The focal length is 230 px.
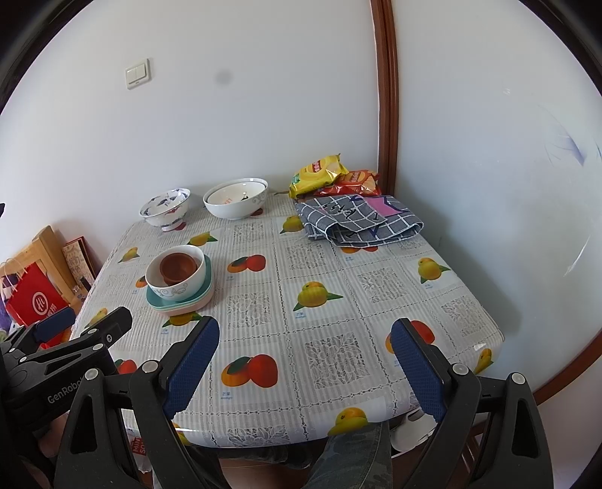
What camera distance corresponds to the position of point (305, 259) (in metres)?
0.486

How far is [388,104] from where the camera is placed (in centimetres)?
63.3

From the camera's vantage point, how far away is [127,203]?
2.194 ft

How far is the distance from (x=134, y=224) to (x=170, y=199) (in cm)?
19.4

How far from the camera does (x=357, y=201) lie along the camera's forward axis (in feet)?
1.896

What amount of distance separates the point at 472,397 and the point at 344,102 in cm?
82.8

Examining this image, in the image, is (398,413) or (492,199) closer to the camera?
(398,413)

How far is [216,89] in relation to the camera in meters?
0.543

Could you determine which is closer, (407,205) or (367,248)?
(367,248)

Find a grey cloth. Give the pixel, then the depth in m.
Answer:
(357,220), 0.539 m

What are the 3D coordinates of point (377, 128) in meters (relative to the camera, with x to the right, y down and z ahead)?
(0.263, -0.466, 0.725)

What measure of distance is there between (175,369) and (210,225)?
61.2cm

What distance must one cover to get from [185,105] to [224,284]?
23.01 inches

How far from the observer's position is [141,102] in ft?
1.586

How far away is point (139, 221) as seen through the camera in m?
0.705

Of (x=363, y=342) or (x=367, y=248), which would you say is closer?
(x=363, y=342)

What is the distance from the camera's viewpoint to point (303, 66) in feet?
1.816

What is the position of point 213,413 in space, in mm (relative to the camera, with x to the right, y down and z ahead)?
(-125, 212, 245)
